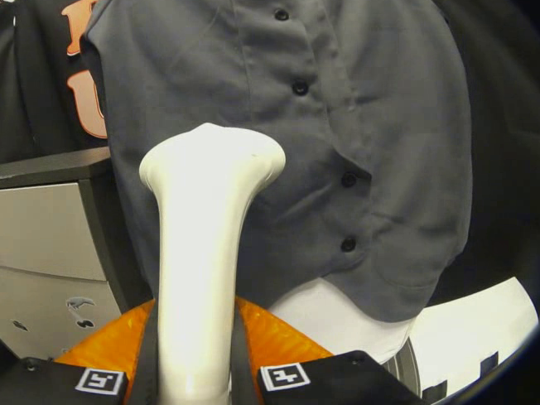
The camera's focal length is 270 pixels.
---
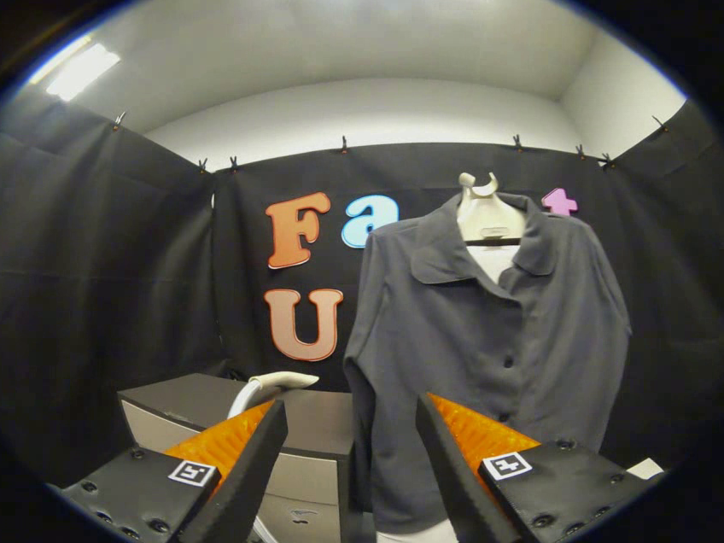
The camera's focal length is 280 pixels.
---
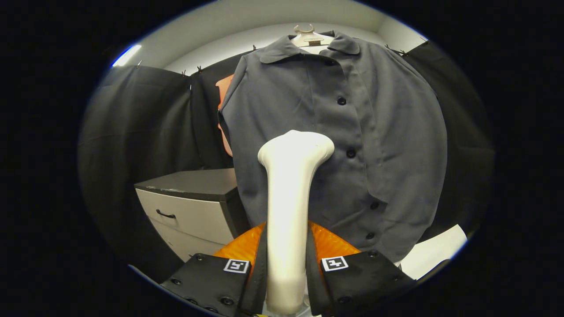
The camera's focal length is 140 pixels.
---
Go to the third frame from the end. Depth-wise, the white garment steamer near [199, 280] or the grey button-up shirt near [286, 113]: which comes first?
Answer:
white garment steamer
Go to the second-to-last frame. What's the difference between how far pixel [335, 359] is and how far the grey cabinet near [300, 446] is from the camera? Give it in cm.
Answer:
71.0
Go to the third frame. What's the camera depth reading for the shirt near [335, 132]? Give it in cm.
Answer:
21.6
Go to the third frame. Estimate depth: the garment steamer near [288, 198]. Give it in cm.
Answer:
12.2
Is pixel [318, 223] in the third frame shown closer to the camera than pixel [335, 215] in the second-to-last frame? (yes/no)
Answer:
yes
